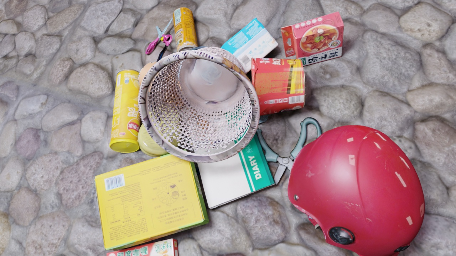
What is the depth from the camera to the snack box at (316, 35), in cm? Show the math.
Edges: (283, 47), (343, 32)
Physical size across the line of sight ≈ 14.1 cm
Apparent size = √((343 - 283)² + (47 - 32)²) = 62 px
Focal length ≈ 330 px
Distance = focal length · physical size / apparent size = 330 · 14.1 / 62 = 75.0 cm
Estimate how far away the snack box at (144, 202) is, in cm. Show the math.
Edges: (99, 216), (200, 186)
Physical size across the line of sight ≈ 22.3 cm
Apparent size = √((200 - 99)² + (216 - 186)²) = 105 px
Distance = focal length · physical size / apparent size = 330 · 22.3 / 105 = 70.1 cm
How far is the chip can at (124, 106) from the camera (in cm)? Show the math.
Edges: (129, 69), (123, 152)
Physical size across the line of sight ≈ 21.5 cm
Apparent size = √((129 - 123)² + (152 - 69)²) = 83 px
Distance = focal length · physical size / apparent size = 330 · 21.5 / 83 = 85.5 cm
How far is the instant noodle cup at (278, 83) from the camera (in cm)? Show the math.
Edges: (273, 58), (273, 113)
Physical size across the line of sight ≈ 12.2 cm
Apparent size = 113 - 58 = 55 px
Distance = focal length · physical size / apparent size = 330 · 12.2 / 55 = 73.2 cm
